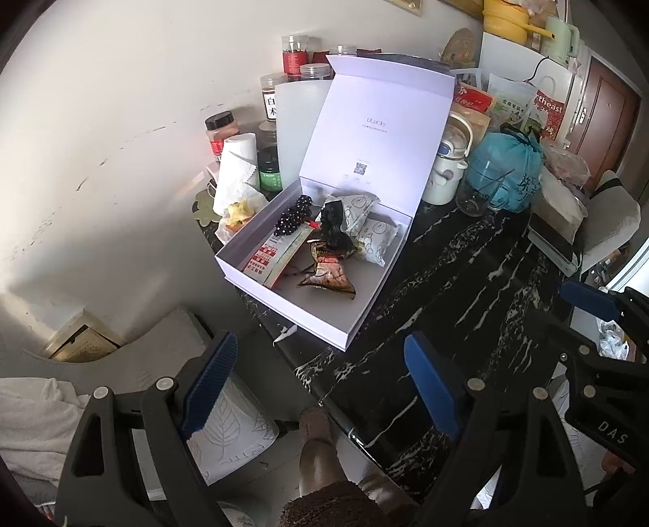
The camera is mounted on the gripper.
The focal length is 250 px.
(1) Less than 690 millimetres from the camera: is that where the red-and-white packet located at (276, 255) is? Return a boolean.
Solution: true
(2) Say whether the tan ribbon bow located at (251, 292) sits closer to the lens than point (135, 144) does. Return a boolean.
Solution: No tan ribbon bow in view, so I can't say.
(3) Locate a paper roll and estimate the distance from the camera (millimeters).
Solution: (237, 170), 434 millimetres
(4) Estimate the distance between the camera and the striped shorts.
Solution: I can't spot any striped shorts.
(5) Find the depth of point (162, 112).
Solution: ~355 millimetres
